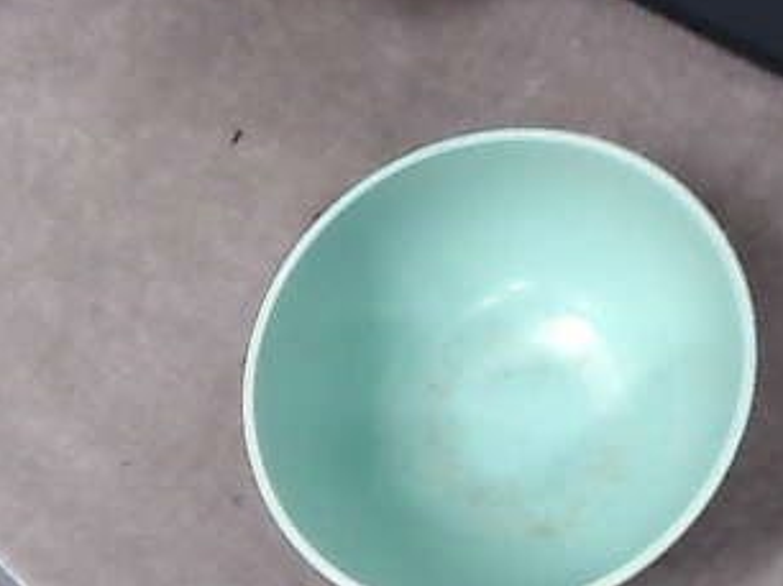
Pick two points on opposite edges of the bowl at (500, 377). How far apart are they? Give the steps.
Physical span ≈ 12.2 cm
Edge pixels: (244, 377), (756, 377)
Span in the image = 756 − 244 = 512 px
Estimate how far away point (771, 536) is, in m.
0.287
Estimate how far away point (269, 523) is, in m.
0.336
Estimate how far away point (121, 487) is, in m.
0.355
